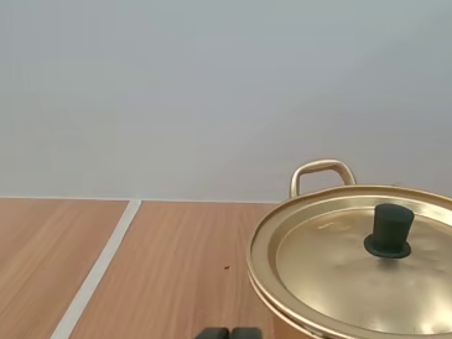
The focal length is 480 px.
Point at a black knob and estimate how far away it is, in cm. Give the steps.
Position in the image: (386, 241)
Endpoints: (386, 258), (392, 205)
Size in the image = sqrt((392 - 386)**2 + (258 - 205)**2) = 53 px
Real size ~ 3.1 cm
Distance = focal length * real size / size in the image = 480 * 3.1 / 53 = 28.1 cm
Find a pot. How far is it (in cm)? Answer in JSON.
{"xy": [396, 291], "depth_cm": 25.6}
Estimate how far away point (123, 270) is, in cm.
39.2
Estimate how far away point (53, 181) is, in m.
0.49
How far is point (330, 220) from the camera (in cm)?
32.9
